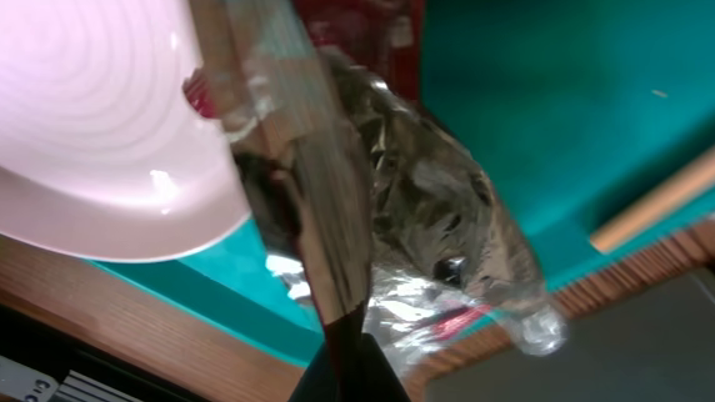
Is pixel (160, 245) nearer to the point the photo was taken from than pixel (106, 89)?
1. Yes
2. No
2

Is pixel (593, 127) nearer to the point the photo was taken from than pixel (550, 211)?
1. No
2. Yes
2

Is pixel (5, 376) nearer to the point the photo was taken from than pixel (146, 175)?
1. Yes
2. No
2

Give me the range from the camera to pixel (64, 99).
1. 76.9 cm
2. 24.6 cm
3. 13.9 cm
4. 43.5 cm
3

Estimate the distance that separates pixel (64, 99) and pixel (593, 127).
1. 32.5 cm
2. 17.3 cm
2

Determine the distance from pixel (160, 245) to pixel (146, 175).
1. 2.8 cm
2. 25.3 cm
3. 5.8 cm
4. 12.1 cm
1

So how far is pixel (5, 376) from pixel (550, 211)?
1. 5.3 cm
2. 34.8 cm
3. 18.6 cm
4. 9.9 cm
2

